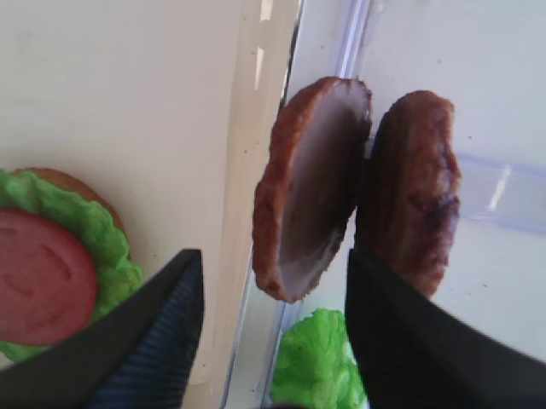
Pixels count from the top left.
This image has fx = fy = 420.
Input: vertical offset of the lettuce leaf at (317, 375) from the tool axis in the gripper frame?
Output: down by 11.4 cm
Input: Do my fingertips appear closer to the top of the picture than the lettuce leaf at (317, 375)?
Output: yes
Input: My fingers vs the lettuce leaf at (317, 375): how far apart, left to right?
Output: right by 2.5 cm
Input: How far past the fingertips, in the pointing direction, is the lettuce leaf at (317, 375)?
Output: 7.5 cm
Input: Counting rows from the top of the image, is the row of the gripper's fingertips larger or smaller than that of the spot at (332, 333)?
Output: smaller
